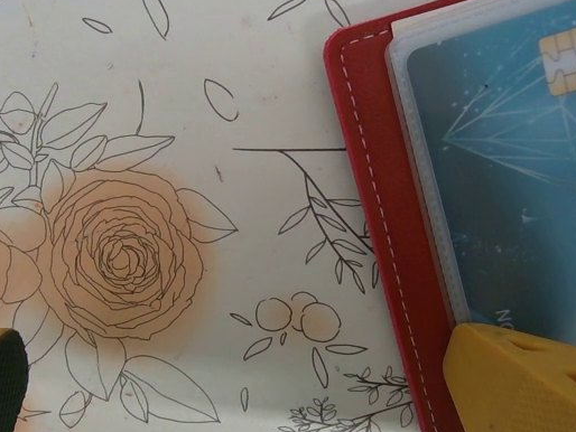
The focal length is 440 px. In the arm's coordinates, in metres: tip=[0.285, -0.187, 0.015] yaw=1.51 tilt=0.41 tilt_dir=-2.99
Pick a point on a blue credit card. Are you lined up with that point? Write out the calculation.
Blue credit card: at (511, 174)
Going straight down, the gripper lands at: (238, 333)
Error right in the picture ≈ 0.056 m
Error up in the picture ≈ 0.036 m
Picture right, in the arm's axes = (cos(yaw), sin(yaw)) = (cos(1.51), sin(1.51)) = (0.061, 0.998)
Picture up, in the arm's axes = (-sin(yaw), cos(yaw)) = (-0.998, 0.061)
Move = error right × picture right + error up × picture up = 0.056 × (0.061, 0.998) + 0.036 × (-0.998, 0.061) = (-0.033, 0.058) m
New position = tip + move = (0.285, -0.187) + (-0.033, 0.058) = (0.252, -0.129) m
Length of the move = √((-0.033)² + 0.058²) = 0.067 m
Lined up (within 0.02 m)? 0.067 ≥ 0.02, so no
